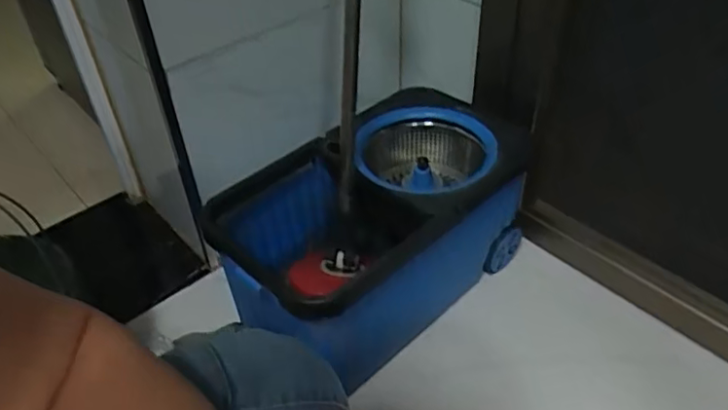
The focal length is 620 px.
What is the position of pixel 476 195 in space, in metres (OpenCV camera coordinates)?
(0.150, -0.013, 0.830)

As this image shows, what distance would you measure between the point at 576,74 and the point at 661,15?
12.5 cm

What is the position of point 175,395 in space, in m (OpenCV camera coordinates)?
(-0.093, 0.094, 0.303)

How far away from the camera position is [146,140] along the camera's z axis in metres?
0.902

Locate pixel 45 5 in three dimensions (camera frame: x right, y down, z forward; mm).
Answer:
(-564, -353, 1089)

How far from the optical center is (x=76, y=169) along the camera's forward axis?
3.611 feet

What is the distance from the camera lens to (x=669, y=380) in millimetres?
878

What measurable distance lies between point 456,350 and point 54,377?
2.323 feet

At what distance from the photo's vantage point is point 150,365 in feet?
1.027

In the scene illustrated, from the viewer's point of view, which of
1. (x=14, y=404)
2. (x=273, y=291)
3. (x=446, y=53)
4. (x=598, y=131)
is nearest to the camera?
(x=14, y=404)

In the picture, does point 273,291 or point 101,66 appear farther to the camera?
point 101,66

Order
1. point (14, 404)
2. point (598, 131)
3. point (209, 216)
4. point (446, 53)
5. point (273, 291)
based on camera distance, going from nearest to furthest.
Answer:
point (14, 404), point (273, 291), point (209, 216), point (598, 131), point (446, 53)

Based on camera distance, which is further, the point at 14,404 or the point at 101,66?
the point at 101,66

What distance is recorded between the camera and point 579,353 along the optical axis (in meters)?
0.926

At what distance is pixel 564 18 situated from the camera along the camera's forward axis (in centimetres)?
77.0

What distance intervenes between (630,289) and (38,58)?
1129mm

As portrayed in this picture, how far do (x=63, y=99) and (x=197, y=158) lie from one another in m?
0.477

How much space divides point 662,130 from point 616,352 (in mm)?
334

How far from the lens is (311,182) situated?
852 mm

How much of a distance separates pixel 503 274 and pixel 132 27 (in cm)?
63.9

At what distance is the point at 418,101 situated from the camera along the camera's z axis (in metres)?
0.884

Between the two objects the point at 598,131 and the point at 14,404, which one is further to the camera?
the point at 598,131

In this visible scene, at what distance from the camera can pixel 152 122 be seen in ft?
2.747
